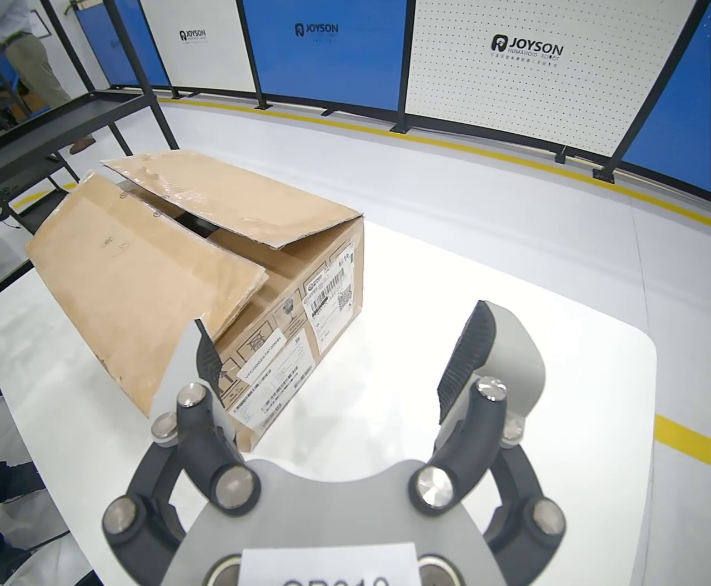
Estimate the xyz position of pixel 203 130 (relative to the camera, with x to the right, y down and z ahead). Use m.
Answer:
(-1.313, -1.529, 2.334)

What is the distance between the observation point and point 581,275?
1.223 metres

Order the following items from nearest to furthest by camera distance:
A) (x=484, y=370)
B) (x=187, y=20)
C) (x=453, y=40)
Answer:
(x=484, y=370), (x=453, y=40), (x=187, y=20)

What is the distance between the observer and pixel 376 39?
5.886ft

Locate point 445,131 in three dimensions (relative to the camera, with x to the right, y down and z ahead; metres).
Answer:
(0.796, -1.347, 2.079)

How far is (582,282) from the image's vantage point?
120.0cm

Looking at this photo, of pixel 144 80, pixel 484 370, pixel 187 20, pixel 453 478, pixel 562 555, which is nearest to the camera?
pixel 453 478

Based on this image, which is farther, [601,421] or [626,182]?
[626,182]

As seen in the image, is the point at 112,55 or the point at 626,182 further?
the point at 112,55

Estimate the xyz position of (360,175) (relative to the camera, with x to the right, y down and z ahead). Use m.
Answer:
(0.086, -0.824, 1.788)

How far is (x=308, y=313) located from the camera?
0.850 feet

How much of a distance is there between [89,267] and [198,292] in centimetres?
13.3

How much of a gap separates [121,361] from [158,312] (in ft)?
0.134

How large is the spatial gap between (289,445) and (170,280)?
210 millimetres

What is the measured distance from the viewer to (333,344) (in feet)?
1.178

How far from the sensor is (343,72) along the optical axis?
2.075 meters

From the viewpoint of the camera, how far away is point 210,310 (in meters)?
0.190

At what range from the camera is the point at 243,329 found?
7.64 inches

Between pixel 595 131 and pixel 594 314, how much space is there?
2.040 meters

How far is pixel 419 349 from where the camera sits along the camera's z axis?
34.8 centimetres

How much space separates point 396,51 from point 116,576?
2646mm

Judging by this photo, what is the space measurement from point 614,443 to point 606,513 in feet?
0.239

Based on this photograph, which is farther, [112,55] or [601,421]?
[112,55]
